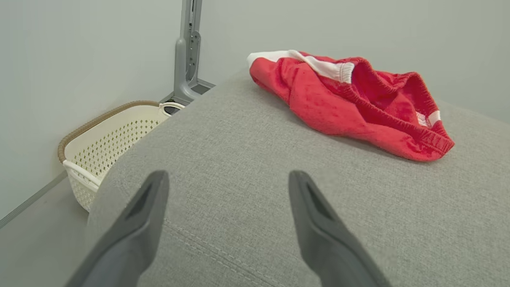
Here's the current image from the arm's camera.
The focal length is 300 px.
On the screen, to get to the pale perforated basket at (98, 143), which vertical direction does the grey cushion at (483, 224) need to take?
A. up B. down

A

In image coordinates, is the pale perforated basket at (98, 143) located right or left of the grey cushion at (483, 224)?
A. right B. left

B

compared to the pale perforated basket at (98, 143), is the garment at (357, 103) farther from or closer to the camera?
A. farther B. closer

B

Horizontal centring check: should the garment at (357, 103) move left or right, with the camera held still?
A. right B. left

B

With respect to the grey cushion at (483, 224), where is the pale perforated basket at (98, 143) in depth from the camera: farther or closer?
A. farther B. closer

A

quick one: in the image, would the garment at (357, 103) go down or up to get to the grey cushion at (483, 224)?
A. up B. down

B

